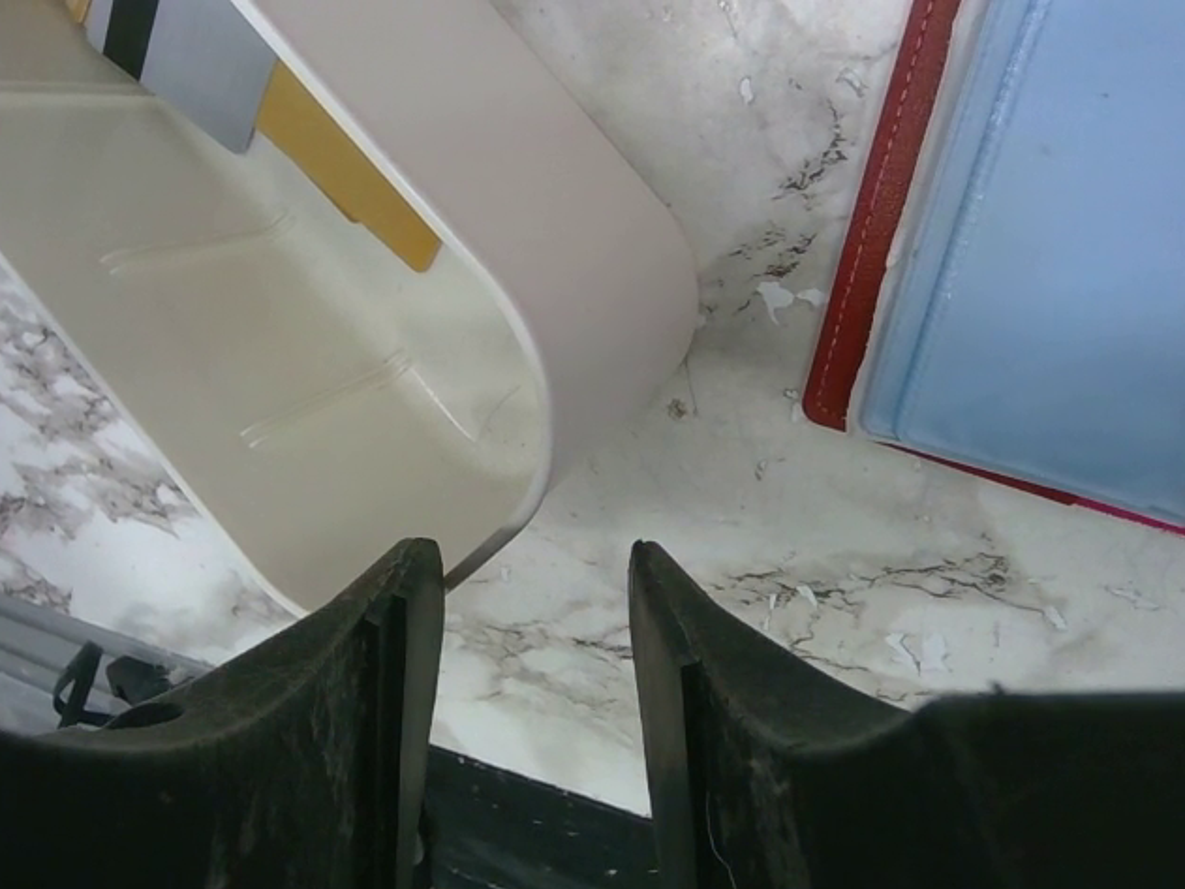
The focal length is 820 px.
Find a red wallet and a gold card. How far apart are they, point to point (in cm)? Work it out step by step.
Red wallet: pixel (885, 245), depth ≈ 16.1 cm
Gold card: pixel (337, 170), depth ≈ 22.1 cm
Offset across the image ≈ 13.1 cm
Depth offset = 22.1 - 16.1 = 6.0 cm
Distance = √(offset across the image² + depth offset²) = √(13.1² + 6.0²) = 14.4 cm
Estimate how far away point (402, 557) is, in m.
0.131
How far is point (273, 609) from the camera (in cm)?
33.2
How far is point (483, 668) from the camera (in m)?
0.281
